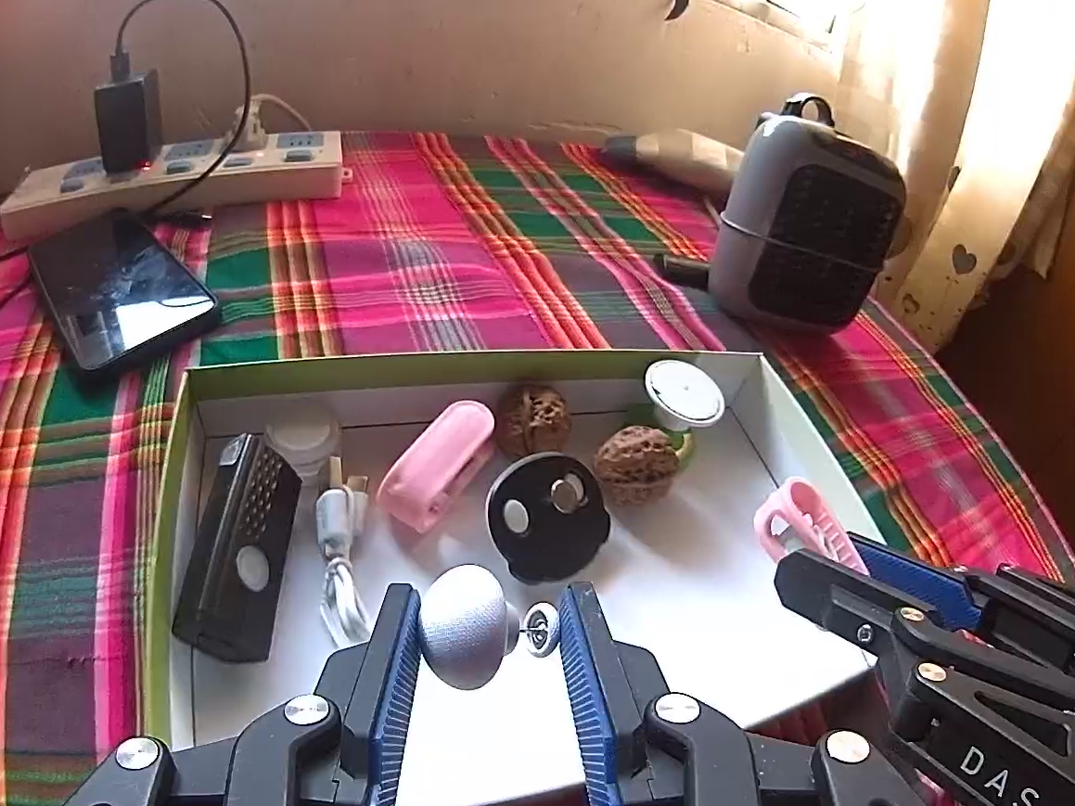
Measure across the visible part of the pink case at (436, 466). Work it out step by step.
True size ≈ 4.9 cm
Edges: (395, 518), (485, 406)
Size in the image = √((485 - 395)² + (518 - 406)²) = 144 px
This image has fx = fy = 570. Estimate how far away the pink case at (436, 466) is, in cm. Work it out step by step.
Distance = focal length × true size / size in the image = 570 × 4.9 / 144 = 19.4 cm
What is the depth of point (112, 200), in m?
0.29
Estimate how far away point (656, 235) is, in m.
0.39
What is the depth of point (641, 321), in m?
0.30
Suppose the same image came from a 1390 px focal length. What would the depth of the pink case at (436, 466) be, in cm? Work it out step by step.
Distance = focal length × true size / size in the image = 1390 × 4.9 / 144 = 47.3 cm
